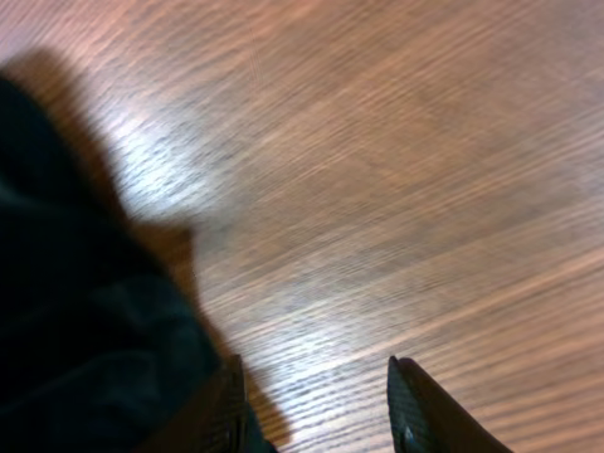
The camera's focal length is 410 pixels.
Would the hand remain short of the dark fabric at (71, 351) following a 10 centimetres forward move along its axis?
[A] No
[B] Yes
A
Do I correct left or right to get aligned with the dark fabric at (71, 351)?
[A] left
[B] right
A
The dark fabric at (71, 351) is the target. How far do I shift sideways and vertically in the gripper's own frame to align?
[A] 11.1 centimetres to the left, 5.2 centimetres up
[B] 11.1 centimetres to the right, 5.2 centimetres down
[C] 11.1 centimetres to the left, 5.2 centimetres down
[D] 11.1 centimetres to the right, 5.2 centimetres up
C
